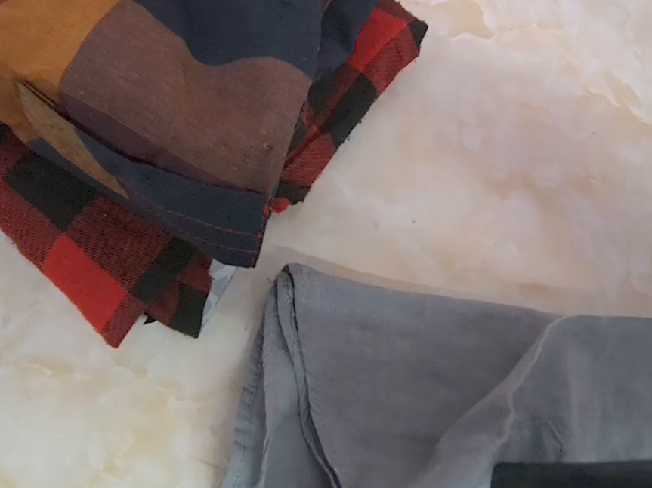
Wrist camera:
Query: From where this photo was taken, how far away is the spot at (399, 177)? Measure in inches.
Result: approx. 11.9 inches
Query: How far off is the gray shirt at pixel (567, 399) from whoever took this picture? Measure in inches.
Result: approx. 10.4 inches
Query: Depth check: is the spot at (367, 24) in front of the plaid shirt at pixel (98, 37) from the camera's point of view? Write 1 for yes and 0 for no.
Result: 0
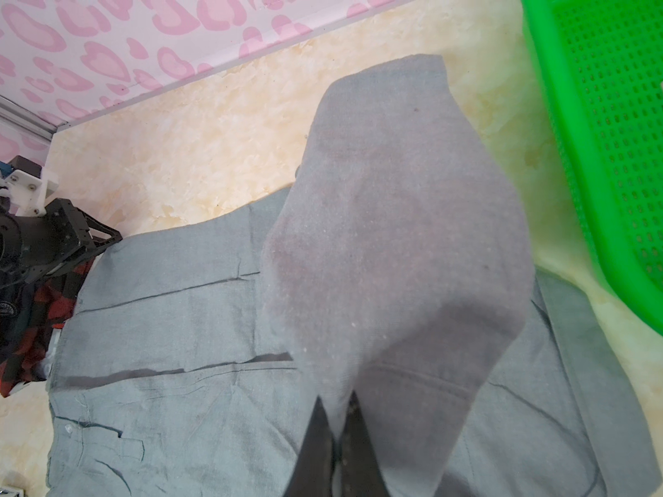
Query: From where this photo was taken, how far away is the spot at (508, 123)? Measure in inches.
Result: approx. 11.4 inches
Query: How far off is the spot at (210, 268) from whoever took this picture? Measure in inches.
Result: approx. 14.8 inches
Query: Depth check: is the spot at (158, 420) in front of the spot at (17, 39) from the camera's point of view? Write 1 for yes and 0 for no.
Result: 1
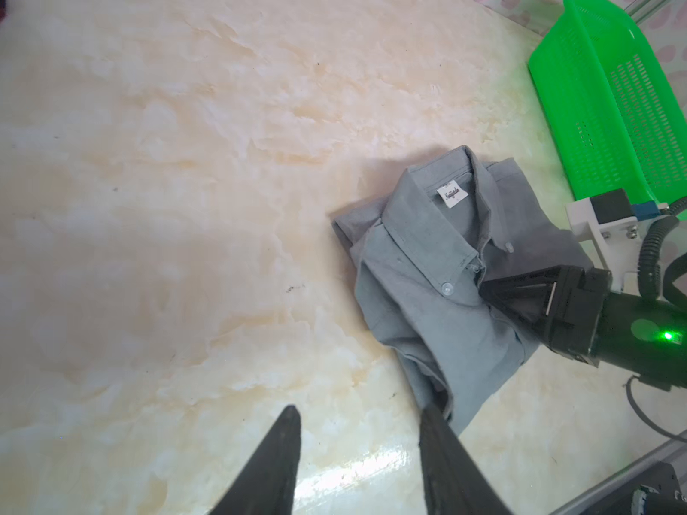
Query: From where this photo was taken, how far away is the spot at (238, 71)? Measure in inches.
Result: approx. 11.2 inches
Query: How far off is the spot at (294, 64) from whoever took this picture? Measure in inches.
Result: approx. 12.3 inches
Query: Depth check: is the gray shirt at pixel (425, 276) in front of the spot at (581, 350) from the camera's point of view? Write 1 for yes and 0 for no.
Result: 0
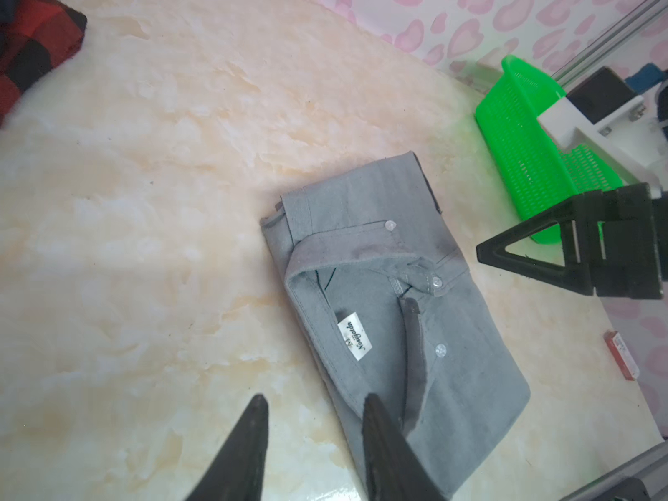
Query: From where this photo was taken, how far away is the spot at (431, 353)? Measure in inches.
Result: approx. 10.5 inches
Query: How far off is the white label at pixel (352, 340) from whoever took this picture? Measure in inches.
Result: approx. 9.7 inches
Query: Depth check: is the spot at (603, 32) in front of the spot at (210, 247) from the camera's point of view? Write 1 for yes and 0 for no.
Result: 0
